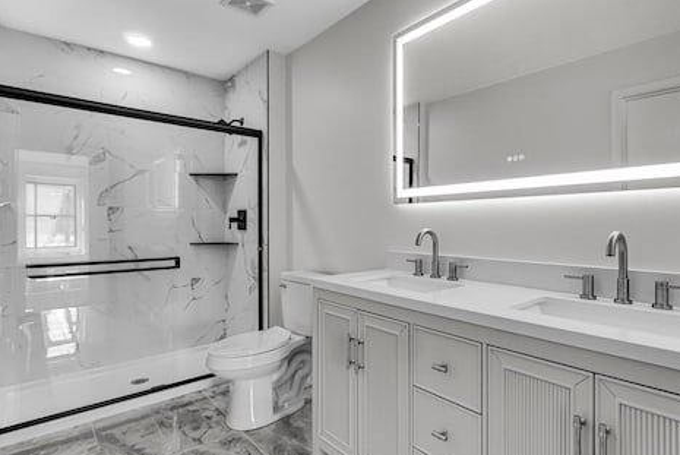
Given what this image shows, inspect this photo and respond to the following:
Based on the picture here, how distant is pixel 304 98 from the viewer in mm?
2956

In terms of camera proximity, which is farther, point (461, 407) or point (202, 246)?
point (202, 246)

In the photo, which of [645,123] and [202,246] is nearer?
[645,123]

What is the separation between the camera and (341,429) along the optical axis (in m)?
1.70

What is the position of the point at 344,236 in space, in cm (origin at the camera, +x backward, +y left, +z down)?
(-256, -4, 6)

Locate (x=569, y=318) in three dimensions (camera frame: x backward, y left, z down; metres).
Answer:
(-1.28, -0.77, 0.30)

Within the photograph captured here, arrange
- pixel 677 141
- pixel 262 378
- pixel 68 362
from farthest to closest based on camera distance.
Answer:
pixel 68 362
pixel 262 378
pixel 677 141

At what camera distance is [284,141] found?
10.3 ft

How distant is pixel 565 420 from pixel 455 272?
89 centimetres

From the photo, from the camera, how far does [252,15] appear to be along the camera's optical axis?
8.57 feet

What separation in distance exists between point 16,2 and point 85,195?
46.3 inches

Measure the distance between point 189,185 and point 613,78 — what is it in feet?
9.69

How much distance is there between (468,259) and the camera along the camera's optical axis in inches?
69.3

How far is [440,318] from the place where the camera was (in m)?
1.26

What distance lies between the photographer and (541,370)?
0.98 metres

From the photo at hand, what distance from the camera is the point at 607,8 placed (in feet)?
4.37

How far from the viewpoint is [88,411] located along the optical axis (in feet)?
8.28

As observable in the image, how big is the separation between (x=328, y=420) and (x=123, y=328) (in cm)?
205

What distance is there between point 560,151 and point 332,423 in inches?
57.0

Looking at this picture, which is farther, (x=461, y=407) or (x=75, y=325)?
(x=75, y=325)

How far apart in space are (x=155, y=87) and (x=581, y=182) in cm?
326

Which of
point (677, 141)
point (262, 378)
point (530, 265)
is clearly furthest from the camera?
point (262, 378)

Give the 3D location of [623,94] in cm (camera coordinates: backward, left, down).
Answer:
(-128, -96, -45)
